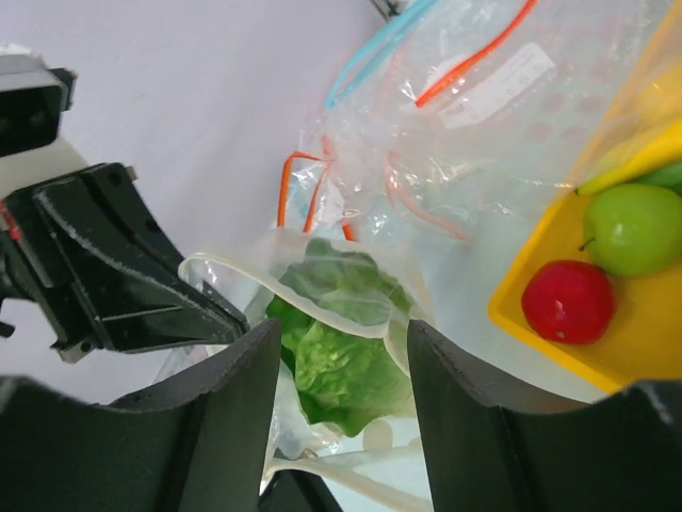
Query: Straight-line distance, the red fruit at pixel (568,300) to the green apple at pixel (636,227)? Report lengths in cm.
Result: About 8.4 centimetres, straight-line.
Query: The red fruit at pixel (568,300) — depth? Report lengths in cm.
Result: Somewhere near 35.1 centimetres.
Query: Which of pixel (638,74) and the green apple at pixel (636,227) is at the front, depth-wise?
Result: The green apple at pixel (636,227), it seems.
Query: pixel (222,238) further from lens than pixel (55,97)
(Y/N)
Result: Y
Query: How distant is pixel (439,225) from pixel (638,74)? Report lengths in cm.
Result: The distance is about 25.9 centimetres.
